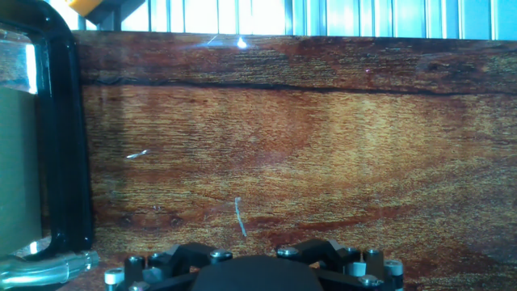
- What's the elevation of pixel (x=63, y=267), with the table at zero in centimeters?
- 15.2 centimeters
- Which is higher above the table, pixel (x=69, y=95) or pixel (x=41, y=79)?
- pixel (x=41, y=79)
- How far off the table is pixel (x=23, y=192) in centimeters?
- 3.2 centimeters
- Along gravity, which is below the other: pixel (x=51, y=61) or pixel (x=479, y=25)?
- pixel (x=479, y=25)
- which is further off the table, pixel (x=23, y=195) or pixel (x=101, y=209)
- pixel (x=23, y=195)
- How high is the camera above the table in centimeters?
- 42.5 centimeters
